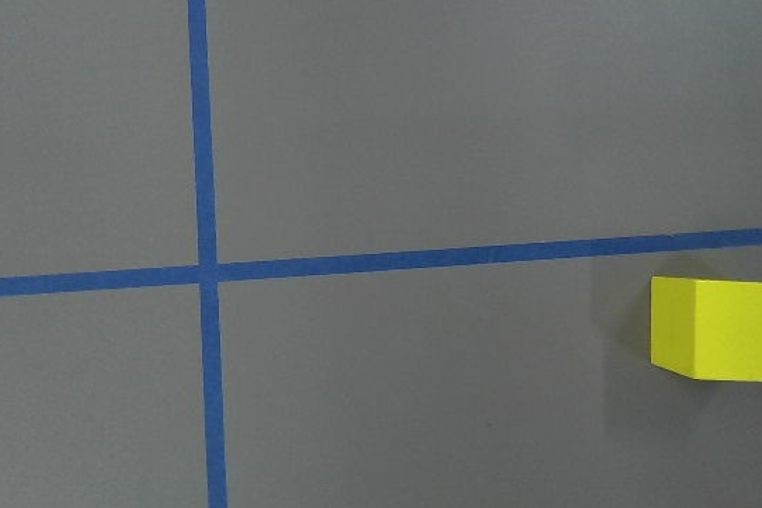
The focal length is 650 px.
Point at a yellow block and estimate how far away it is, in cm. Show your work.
Position in the image: (716, 329)
Edge pixels: (716, 380), (720, 281)
Size in pixels = sqrt((720 - 716)^2 + (380 - 281)^2) = 99 px
True size ≈ 5.0 cm
Depth = focal length * true size / size in pixels = 650 * 5.0 / 99 = 32.8 cm
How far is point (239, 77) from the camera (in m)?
0.372
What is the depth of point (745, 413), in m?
0.382
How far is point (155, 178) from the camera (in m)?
0.365
